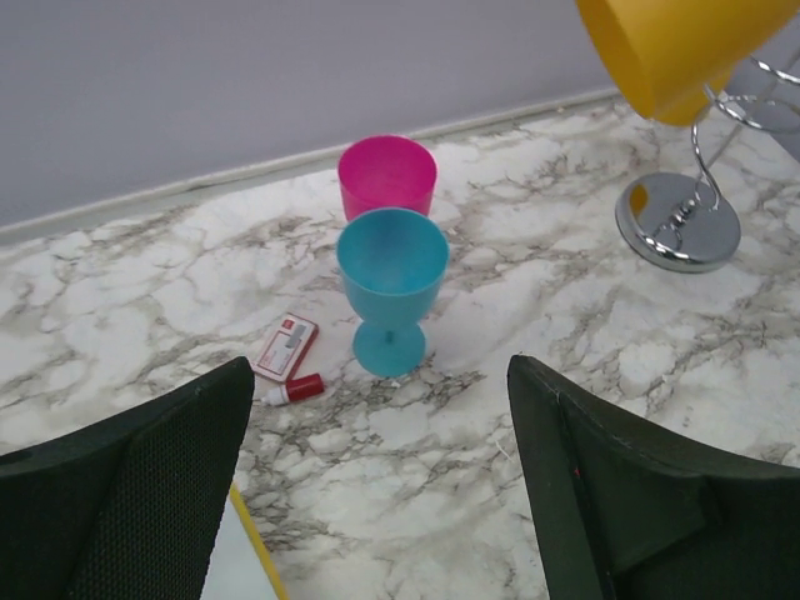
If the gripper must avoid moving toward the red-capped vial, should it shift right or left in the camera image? right
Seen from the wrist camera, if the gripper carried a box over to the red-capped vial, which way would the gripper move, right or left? left
